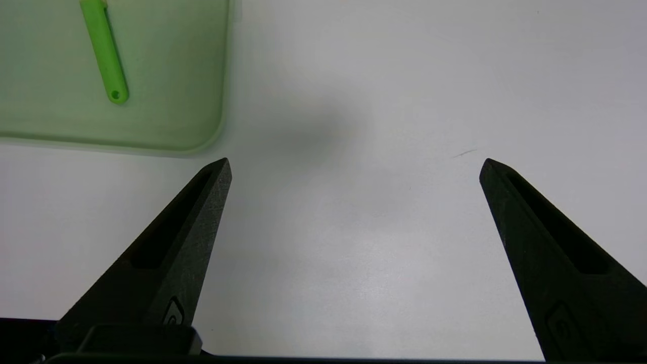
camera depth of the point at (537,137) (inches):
11.0
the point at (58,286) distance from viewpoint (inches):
10.4
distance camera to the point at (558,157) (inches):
11.0
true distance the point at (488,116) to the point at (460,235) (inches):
4.1
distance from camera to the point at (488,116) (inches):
10.8
